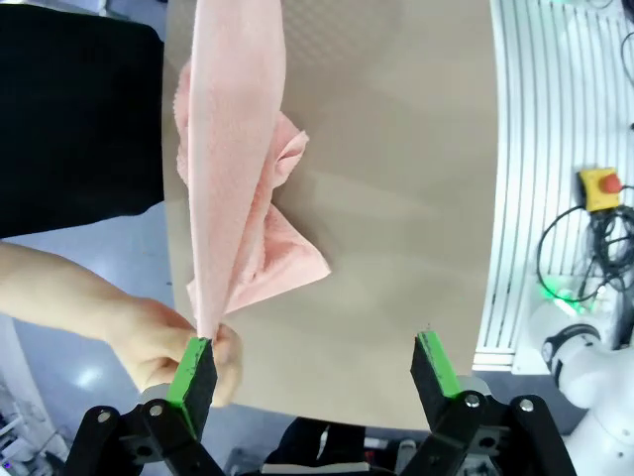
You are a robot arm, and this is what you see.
Operator: Of the surface at [624, 216] and the surface at [20, 166], which one is farther from the camera?
Robot: the surface at [624, 216]
Operator: How far back from the lens is the surface at [391, 125]?
Robot: about 0.535 m
Operator: Give an estimate of the distance between the surface at [294, 266] and the surface at [20, 166].
Robot: about 0.479 m
Operator: what is distance of the surface at [34, 83] to the camera
Robot: about 0.362 m
Operator: Let me know the depth of the surface at [575, 89].
Robot: about 0.551 m
Operator: Give the depth of the surface at [399, 23] relative to the camera.
Robot: about 0.492 m
Operator: Please report the distance between the lens and the surface at [294, 266].
Robot: about 0.626 m
